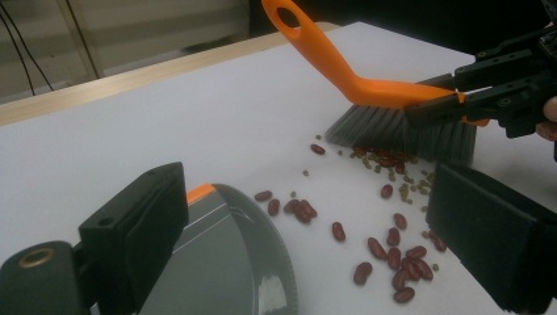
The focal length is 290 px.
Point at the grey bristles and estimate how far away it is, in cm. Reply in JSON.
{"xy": [400, 131], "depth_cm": 28.0}
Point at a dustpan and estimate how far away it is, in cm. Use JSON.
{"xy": [217, 269], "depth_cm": 18.6}
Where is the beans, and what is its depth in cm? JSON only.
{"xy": [394, 256], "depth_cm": 19.7}
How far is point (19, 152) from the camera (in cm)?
26.2
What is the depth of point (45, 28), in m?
1.064
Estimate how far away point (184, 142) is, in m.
0.287
